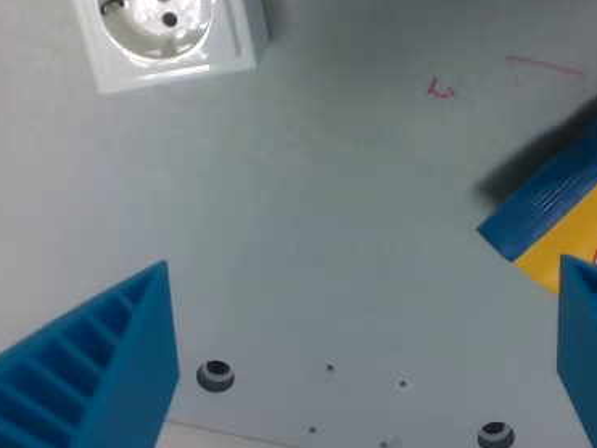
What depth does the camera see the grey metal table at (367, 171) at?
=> 16.9 inches
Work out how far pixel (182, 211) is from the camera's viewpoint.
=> 17.4 inches
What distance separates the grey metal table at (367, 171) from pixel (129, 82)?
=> 4.5 inches
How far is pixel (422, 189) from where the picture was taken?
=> 17.0 inches
